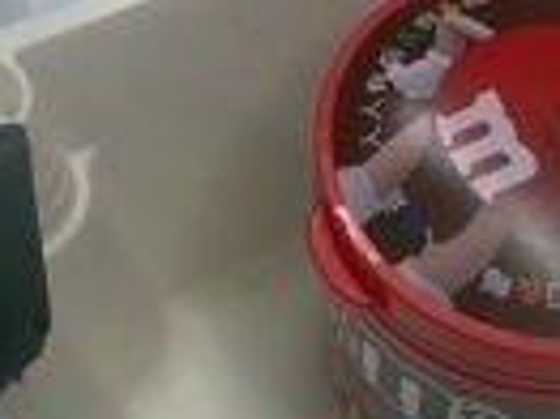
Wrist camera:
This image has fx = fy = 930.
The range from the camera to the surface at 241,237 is 19 centimeters.
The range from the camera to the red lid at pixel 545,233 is 11 centimeters.
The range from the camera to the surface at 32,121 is 12 centimeters.
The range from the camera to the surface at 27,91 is 12 centimeters.
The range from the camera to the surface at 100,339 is 17 centimeters.
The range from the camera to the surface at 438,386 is 13 centimeters.
